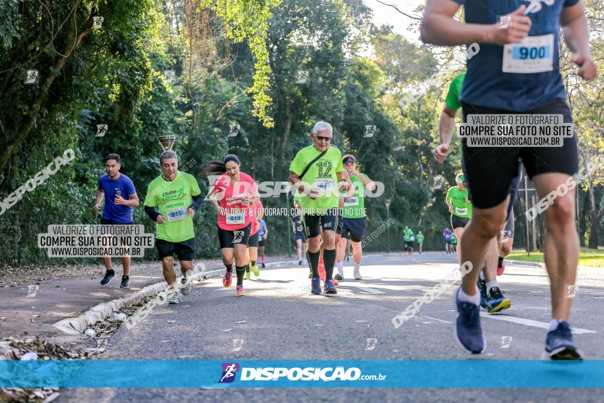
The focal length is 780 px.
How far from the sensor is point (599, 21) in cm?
2748

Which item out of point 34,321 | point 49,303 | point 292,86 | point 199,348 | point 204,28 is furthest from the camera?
point 292,86

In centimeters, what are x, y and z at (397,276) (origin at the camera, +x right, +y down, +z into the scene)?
(196, 154, 1611)

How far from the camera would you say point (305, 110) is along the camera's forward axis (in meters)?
44.2

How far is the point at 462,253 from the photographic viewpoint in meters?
4.70

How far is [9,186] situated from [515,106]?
16.4m

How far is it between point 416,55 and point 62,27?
50.1 m

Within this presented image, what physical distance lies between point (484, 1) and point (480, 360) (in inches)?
80.8

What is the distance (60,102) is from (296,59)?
26.9 metres

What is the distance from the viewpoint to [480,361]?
4520 mm

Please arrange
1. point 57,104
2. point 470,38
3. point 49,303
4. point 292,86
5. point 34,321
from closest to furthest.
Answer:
point 470,38, point 34,321, point 49,303, point 57,104, point 292,86

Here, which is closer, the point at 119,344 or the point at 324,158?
the point at 119,344

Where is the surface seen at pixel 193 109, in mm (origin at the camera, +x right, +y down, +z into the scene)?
(-4952, -4187, 35562)

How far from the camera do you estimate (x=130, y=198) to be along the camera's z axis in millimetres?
12781

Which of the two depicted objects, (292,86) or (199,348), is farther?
(292,86)

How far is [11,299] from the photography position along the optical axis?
1028 cm

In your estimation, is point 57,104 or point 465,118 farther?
point 57,104

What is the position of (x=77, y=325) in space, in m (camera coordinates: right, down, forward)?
(-2.21, 1.23, 7.71)

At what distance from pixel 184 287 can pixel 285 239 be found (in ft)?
103

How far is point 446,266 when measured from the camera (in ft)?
76.3

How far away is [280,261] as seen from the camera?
93.7ft

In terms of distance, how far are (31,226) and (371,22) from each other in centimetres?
4124

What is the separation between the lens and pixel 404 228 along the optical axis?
59.3m
